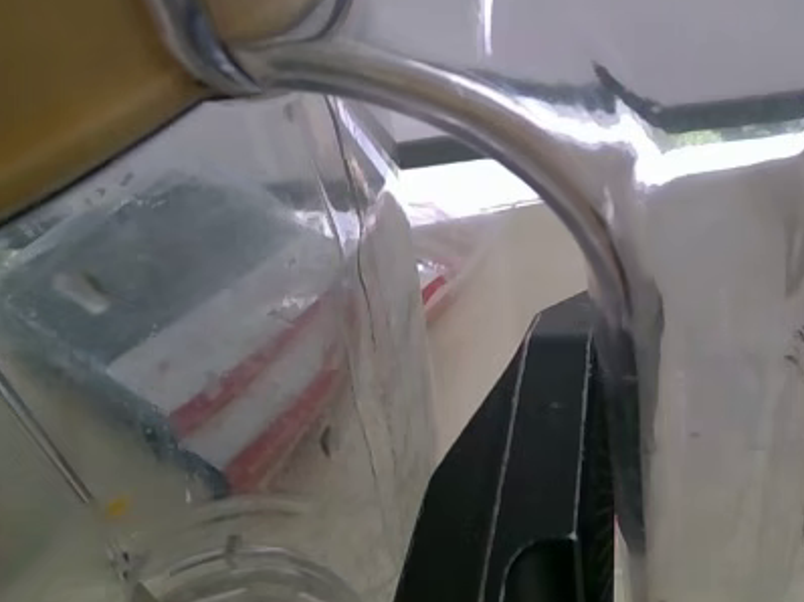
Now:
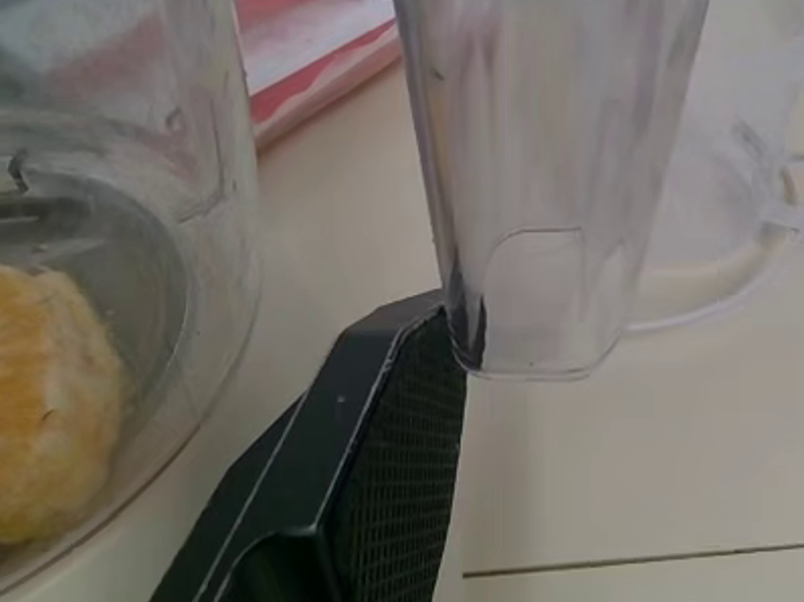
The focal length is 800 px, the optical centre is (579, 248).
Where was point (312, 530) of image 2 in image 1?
on the gripper
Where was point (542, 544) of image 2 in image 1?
out of view
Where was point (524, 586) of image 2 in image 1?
out of view
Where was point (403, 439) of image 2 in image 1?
on the gripper
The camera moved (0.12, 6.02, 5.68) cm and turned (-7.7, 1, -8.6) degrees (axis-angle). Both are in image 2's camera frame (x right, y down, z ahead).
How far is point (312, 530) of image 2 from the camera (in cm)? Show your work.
Match in image 1: it moves with the camera, so can't triangulate
Depth by eye ~ 5.6 cm
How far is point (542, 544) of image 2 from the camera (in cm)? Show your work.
Match in image 1: out of view, so can't triangulate
Depth by eye ~ 24.2 cm
